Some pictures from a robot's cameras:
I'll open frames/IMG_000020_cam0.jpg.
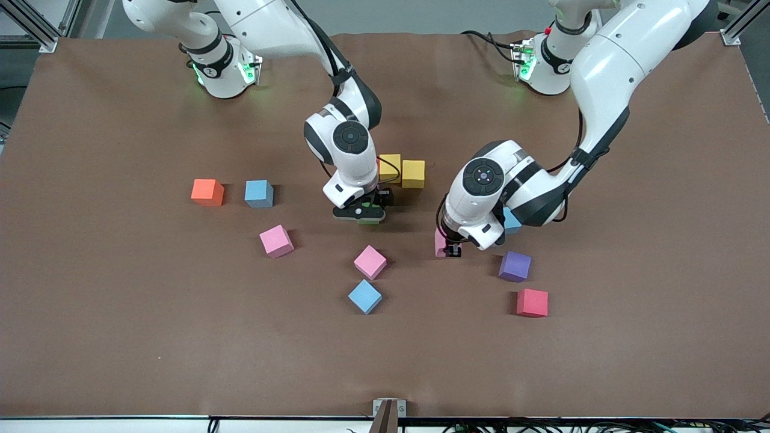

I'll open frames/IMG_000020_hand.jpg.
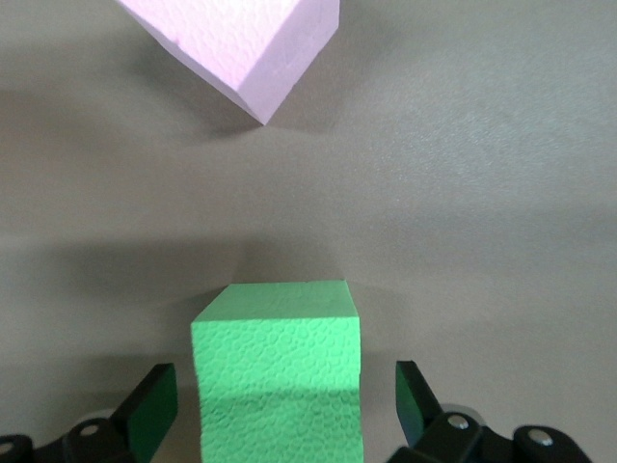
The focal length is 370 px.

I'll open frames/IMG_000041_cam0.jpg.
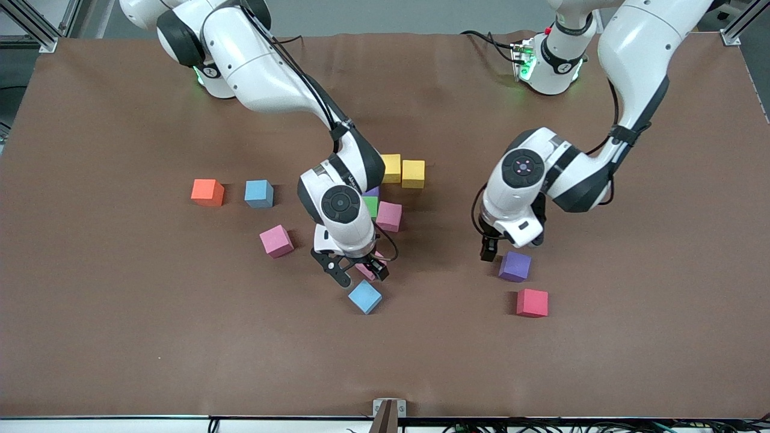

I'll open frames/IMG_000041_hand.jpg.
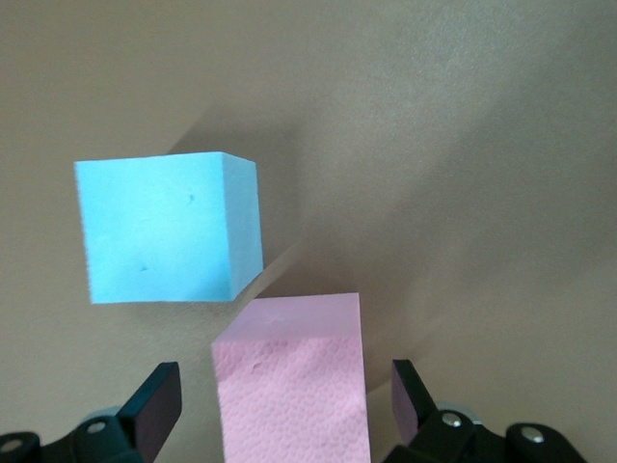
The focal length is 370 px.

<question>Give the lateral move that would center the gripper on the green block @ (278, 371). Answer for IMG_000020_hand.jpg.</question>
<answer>0.1 cm left</answer>
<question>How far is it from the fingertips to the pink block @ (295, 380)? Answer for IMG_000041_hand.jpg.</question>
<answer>1.8 cm</answer>
